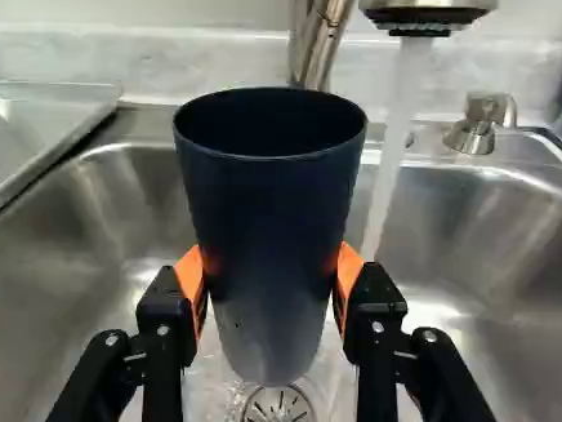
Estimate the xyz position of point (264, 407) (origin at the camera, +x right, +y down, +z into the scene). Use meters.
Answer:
(-0.019, 0.225, 0.360)

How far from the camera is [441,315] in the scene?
418mm

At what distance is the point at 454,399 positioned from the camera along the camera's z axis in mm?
101

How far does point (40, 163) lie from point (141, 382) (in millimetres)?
273

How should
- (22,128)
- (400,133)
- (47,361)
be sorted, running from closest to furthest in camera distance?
(400,133) → (47,361) → (22,128)

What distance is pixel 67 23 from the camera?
409mm

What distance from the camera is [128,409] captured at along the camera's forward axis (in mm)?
342

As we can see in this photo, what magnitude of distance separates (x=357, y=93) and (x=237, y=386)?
0.403 metres

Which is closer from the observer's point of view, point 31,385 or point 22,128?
point 31,385

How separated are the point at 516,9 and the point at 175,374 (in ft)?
1.661

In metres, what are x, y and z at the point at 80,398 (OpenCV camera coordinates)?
(-0.065, 0.060, 0.098)

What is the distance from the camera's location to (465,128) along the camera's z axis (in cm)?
35.8

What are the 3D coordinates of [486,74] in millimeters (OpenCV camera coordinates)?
(261, -174, 393)

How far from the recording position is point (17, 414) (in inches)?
10.73

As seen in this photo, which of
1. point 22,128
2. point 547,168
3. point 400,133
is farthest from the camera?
point 22,128

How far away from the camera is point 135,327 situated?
39.3cm

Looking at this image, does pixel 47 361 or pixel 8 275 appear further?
pixel 47 361

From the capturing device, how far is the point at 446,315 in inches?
16.39

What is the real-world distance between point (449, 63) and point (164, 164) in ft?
1.244

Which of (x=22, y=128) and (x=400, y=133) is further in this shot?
(x=22, y=128)

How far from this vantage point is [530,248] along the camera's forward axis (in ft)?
1.091

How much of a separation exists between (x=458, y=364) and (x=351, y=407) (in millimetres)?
298

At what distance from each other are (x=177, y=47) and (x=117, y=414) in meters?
0.423
